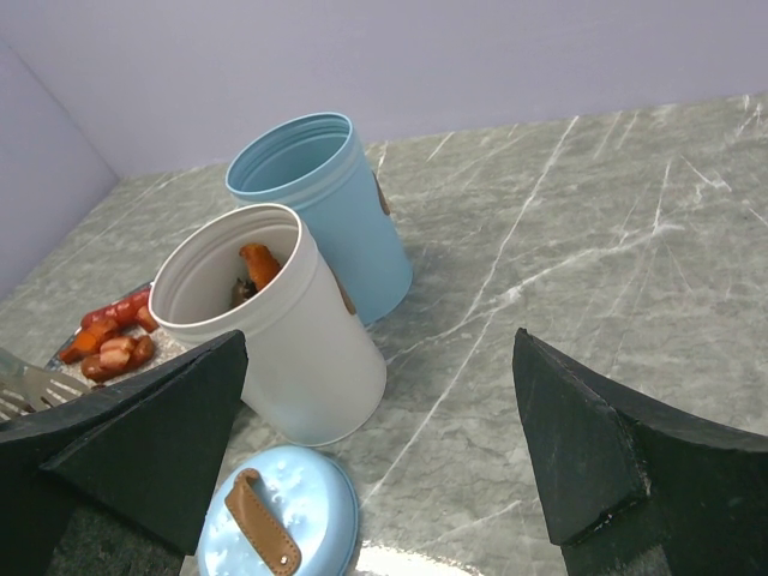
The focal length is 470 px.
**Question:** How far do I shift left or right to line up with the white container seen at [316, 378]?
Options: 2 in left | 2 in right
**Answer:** 2 in left

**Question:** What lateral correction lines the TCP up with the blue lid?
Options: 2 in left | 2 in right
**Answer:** 2 in left

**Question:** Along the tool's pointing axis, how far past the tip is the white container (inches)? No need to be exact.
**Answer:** 3 in

